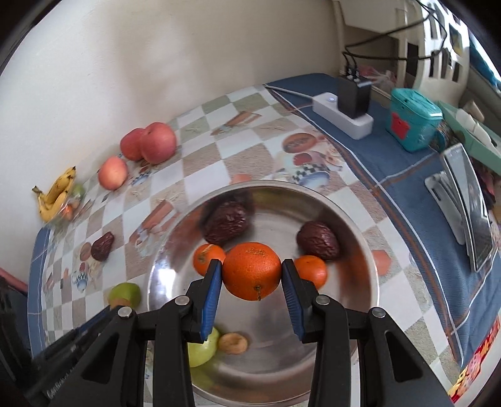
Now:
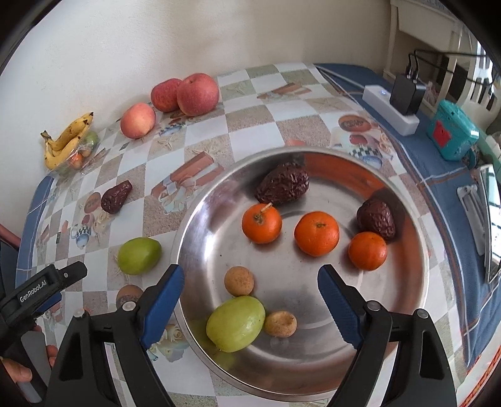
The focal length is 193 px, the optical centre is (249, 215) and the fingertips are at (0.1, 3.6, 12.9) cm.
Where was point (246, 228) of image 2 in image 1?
[196, 267]
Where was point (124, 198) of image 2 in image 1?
[109, 247]
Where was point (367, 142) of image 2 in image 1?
[312, 159]
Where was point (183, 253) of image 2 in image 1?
[152, 293]
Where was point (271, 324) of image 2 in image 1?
[221, 344]
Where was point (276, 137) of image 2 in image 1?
[224, 175]
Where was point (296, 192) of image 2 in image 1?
[236, 229]
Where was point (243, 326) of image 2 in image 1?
[199, 345]
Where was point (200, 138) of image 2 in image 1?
[162, 186]
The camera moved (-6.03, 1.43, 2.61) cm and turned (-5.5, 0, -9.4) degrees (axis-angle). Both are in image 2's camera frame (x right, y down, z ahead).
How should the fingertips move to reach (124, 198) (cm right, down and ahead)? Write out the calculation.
In image 1: (109, 247)
Lens distortion: too large to triangulate
Depth by eye ≈ 23.4 cm
Right of the camera ≈ -18.1 cm
Down from the camera ≈ -2.4 cm
Offset = (right, down, depth) − fingertips = (-18.1, -2.4, 23.4) − (0.1, 3.6, 12.9) = (-18.2, -6.0, 10.5) cm
Between the fingers? no
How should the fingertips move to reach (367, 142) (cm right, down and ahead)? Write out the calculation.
In image 1: (312, 159)
Lens distortion: too large to triangulate
Depth by eye ≈ 21.1 cm
Right of the camera ≈ 15.9 cm
Down from the camera ≈ -9.8 cm
Offset = (right, down, depth) − fingertips = (15.9, -9.8, 21.1) − (0.1, 3.6, 12.9) = (15.8, -13.4, 8.2) cm
Between the fingers? no
